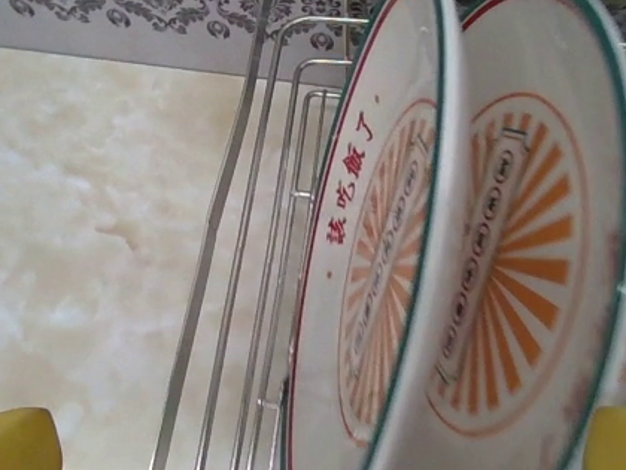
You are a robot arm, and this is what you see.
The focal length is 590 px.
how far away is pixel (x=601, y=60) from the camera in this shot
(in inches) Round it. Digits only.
5
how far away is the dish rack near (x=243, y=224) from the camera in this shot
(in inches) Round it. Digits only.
13
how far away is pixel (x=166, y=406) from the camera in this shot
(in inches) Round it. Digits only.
12
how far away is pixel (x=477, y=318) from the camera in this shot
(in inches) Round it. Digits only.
8
